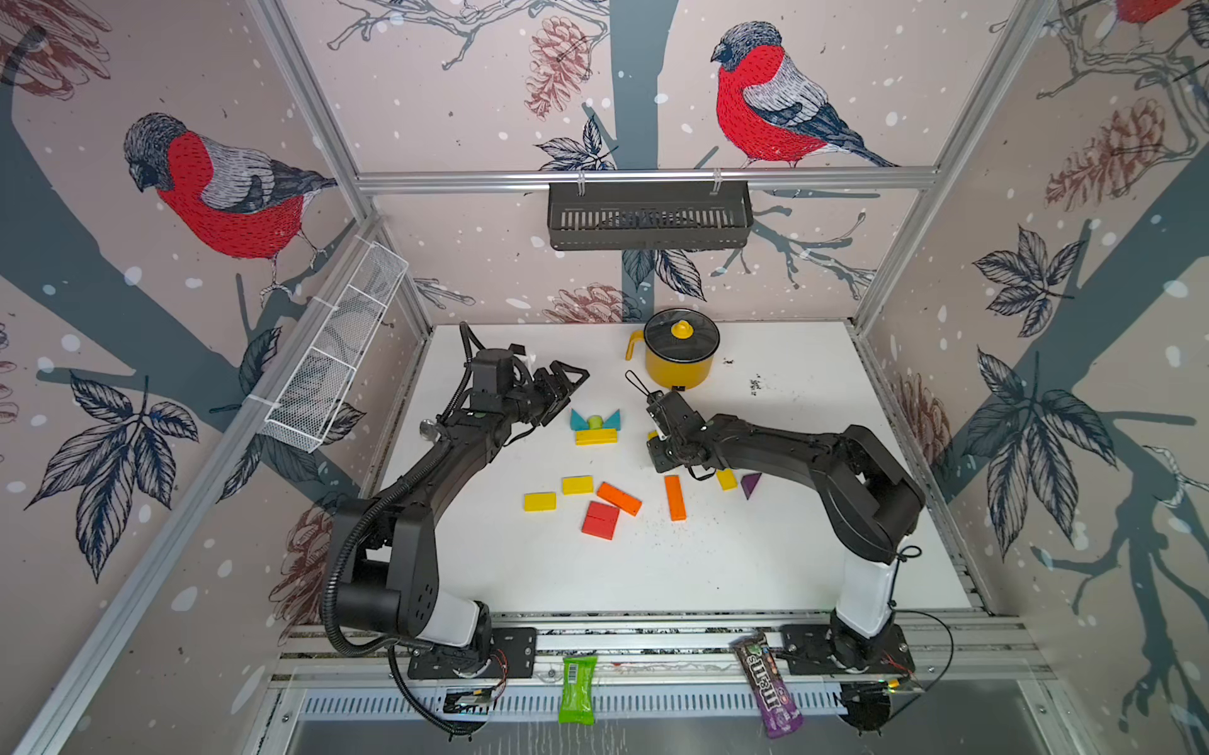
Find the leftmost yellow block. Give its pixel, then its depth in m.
(533, 501), 0.913 m
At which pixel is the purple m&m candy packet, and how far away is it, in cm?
(781, 716), 68.2 cm
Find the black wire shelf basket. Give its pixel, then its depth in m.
(618, 215), 1.075 m
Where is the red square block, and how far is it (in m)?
(601, 520), 0.907 m
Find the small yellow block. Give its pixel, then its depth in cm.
(584, 487), 92.4 cm
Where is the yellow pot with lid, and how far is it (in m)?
(680, 345), 1.063 m
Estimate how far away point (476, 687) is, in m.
0.725
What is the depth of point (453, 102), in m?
0.855
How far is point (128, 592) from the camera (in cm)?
48.2
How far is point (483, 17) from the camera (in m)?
0.765
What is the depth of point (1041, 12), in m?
0.719
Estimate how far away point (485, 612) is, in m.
0.686
